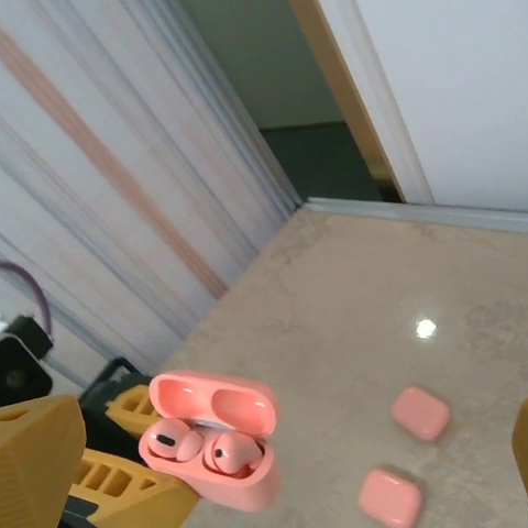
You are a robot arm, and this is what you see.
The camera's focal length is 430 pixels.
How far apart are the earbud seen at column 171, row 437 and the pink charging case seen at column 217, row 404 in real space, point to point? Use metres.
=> 0.024 m
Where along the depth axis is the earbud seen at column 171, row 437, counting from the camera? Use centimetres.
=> 17.5 cm
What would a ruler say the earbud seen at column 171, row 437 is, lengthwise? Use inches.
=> 0.9 in
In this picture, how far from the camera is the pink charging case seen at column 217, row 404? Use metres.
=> 0.174 m
